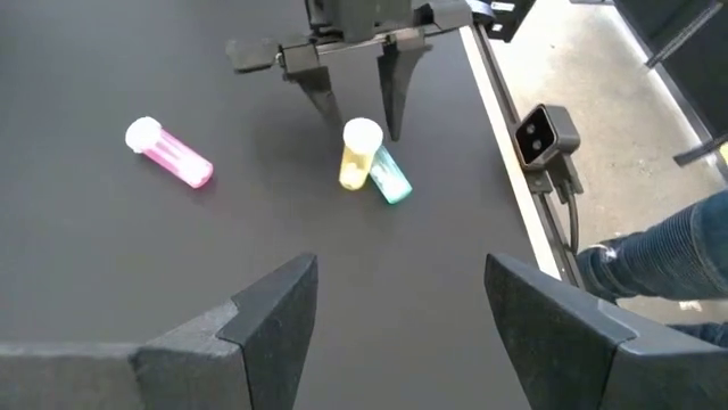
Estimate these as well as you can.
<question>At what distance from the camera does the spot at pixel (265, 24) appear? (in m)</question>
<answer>About 0.378 m</answer>
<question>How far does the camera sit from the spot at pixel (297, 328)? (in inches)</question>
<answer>About 3.4 in</answer>
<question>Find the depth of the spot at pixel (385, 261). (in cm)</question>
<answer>About 28.0 cm</answer>
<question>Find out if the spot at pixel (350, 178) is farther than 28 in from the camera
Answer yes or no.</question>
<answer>No</answer>
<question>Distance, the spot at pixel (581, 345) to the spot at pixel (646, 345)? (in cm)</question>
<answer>About 1.0 cm</answer>
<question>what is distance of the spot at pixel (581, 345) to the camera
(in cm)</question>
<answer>About 6.5 cm</answer>
